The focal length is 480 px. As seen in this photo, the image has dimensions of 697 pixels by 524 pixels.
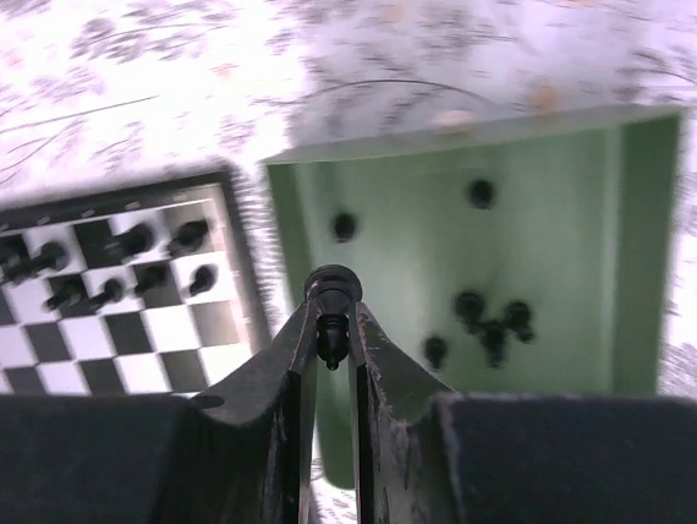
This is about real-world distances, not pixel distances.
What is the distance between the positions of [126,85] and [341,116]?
130 mm

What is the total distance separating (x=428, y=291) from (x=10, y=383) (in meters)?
0.308

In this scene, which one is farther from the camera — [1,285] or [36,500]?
[1,285]

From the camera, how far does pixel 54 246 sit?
295 millimetres

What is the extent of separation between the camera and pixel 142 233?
0.286 metres

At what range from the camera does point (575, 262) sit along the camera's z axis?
281 mm

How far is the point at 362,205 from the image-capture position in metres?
0.284

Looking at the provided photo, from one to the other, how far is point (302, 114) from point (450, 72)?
84 millimetres

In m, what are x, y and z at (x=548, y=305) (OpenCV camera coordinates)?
(0.121, 0.026, 0.292)

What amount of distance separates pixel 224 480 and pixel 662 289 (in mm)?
240

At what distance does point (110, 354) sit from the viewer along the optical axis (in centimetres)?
32.2

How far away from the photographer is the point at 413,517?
51mm

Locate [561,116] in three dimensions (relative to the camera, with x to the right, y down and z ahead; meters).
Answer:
(0.113, -0.077, 0.255)

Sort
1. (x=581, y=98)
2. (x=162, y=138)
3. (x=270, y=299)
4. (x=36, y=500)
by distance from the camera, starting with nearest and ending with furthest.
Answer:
(x=36, y=500), (x=581, y=98), (x=162, y=138), (x=270, y=299)

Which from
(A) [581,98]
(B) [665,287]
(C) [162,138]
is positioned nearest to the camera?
(B) [665,287]

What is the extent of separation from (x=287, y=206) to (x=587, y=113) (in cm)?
16.3

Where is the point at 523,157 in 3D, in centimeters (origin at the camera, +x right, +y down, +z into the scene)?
(9.6, -5.8, 26.4)

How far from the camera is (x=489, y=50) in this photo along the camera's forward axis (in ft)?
0.820

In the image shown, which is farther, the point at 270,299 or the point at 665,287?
the point at 270,299

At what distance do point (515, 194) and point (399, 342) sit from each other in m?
0.116

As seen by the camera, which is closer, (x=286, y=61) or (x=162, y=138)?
(x=286, y=61)

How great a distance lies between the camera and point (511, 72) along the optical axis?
0.829ft

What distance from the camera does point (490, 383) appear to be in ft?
1.030
